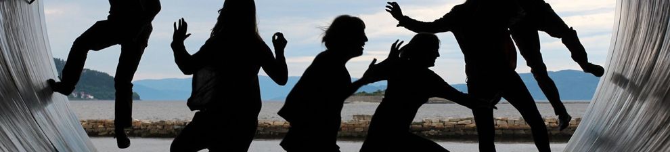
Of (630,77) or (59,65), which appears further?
(59,65)

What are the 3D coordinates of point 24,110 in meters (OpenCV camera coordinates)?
(-2.50, 0.28, 7.37)

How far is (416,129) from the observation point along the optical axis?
22984 mm

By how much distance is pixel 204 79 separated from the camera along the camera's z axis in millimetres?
6969

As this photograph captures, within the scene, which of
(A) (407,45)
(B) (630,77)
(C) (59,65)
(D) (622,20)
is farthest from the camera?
(C) (59,65)

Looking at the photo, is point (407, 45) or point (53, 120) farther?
point (53, 120)

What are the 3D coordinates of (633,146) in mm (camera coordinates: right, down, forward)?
(2195, 521, 6750)

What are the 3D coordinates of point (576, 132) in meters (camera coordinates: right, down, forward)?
(2.68, 0.63, 10.16)

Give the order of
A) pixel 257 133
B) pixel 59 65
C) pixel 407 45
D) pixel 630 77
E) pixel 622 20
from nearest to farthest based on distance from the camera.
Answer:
pixel 407 45 → pixel 630 77 → pixel 622 20 → pixel 257 133 → pixel 59 65

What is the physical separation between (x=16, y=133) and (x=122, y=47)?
1.19 metres

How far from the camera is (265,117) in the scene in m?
58.6

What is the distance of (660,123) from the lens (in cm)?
617

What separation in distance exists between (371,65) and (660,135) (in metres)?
2.04

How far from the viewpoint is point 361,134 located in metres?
21.0

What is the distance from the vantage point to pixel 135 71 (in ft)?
25.2

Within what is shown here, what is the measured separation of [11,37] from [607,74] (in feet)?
19.7

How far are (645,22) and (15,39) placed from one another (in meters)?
5.46

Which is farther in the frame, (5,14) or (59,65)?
(59,65)

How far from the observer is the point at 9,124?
6.71m

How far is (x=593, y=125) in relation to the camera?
9.27m

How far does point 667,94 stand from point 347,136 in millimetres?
14738

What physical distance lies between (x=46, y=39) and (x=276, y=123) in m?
12.7

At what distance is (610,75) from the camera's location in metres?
9.40
